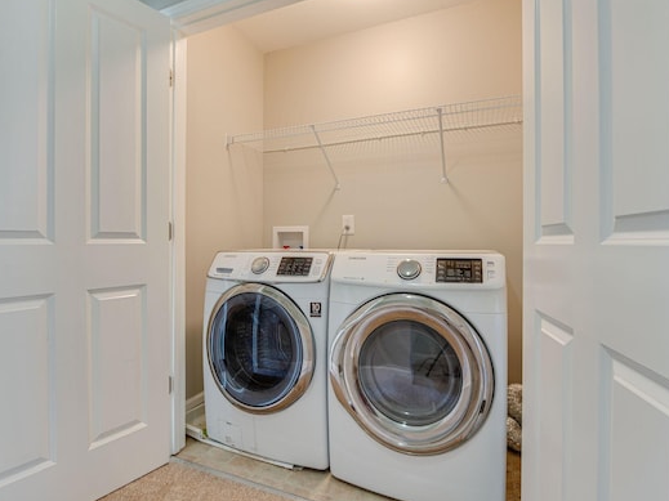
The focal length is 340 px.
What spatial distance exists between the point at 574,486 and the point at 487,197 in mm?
1498

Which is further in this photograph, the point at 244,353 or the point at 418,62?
the point at 418,62

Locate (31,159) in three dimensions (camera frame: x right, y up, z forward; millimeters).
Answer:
(-991, 301, 1100)

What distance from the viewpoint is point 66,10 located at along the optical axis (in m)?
1.15

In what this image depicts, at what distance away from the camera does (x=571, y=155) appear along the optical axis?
2.21 ft

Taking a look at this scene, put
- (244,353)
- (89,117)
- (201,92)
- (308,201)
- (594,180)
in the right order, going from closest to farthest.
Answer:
(594,180) → (89,117) → (244,353) → (201,92) → (308,201)

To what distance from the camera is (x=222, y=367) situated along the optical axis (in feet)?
5.14

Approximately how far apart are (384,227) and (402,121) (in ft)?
2.13

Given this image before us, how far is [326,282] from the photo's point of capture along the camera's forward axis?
1.41 meters

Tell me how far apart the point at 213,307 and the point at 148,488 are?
0.73 m

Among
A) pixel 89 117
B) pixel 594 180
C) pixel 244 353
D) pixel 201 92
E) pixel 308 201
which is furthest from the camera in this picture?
pixel 308 201

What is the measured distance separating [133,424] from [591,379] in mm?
1579

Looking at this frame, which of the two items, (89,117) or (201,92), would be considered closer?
(89,117)

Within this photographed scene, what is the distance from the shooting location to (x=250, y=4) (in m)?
1.42

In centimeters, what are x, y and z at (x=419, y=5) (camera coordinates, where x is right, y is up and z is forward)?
(50, 143, 194)

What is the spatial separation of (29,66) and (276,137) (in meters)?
1.32

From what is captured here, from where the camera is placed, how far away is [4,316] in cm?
106

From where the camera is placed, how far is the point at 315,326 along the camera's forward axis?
4.57ft

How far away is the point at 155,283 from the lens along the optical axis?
147 centimetres

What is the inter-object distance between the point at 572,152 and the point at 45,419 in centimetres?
171

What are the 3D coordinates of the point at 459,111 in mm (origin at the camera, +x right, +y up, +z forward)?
(695, 777, 1861)

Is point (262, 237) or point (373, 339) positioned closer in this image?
point (373, 339)

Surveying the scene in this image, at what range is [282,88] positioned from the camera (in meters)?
2.40
